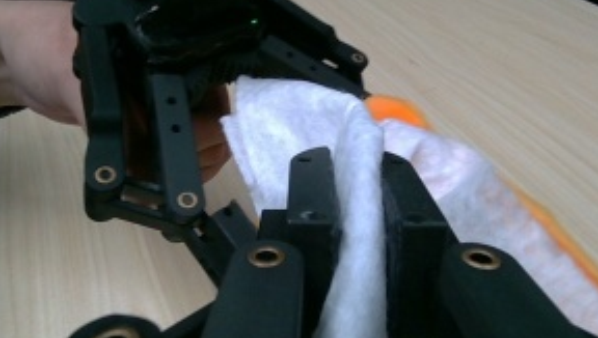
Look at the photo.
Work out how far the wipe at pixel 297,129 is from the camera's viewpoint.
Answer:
11.7 cm
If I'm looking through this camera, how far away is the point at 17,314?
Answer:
23.4 cm
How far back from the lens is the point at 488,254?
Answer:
6.8 cm
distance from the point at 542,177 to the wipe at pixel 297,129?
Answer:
24.4 cm
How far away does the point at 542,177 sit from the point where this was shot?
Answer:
29.9 cm
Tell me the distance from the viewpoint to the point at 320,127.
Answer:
11.6 cm
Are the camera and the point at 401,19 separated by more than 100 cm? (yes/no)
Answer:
no
